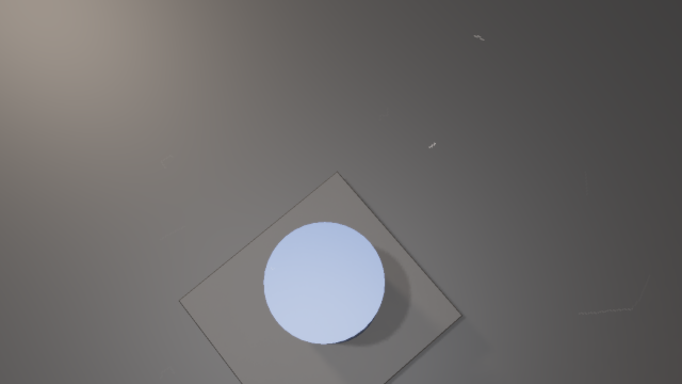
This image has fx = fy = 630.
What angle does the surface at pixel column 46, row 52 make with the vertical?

90 deg

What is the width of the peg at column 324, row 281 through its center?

4.1 centimetres

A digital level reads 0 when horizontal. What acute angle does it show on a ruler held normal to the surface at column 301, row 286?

90 deg

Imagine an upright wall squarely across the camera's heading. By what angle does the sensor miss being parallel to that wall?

76 deg

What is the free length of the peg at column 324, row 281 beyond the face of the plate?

5.5 centimetres

